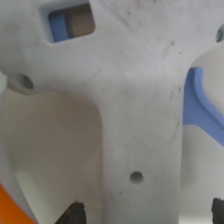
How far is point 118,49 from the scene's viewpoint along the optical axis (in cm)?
6.6

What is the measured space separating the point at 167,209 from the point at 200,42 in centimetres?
5.8

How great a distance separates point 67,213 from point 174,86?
65mm

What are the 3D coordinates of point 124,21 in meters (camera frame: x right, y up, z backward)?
(0.004, 0.028, -0.064)

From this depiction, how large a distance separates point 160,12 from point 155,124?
0.036 m

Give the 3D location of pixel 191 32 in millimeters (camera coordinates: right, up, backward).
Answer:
(27, 25, -63)

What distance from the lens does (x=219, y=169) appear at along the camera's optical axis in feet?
0.350

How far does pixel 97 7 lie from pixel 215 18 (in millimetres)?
39

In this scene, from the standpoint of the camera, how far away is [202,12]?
0.203 feet

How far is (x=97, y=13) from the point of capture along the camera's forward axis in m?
0.065

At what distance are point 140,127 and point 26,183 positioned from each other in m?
0.088

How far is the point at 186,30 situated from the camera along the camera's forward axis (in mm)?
63

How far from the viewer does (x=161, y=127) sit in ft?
0.229

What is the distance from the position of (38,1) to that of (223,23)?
0.063 meters

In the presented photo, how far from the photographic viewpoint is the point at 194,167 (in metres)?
0.110

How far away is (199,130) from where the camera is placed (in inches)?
4.17

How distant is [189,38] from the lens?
64 mm

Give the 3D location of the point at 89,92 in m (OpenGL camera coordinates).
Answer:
(-0.007, 0.007, -0.072)
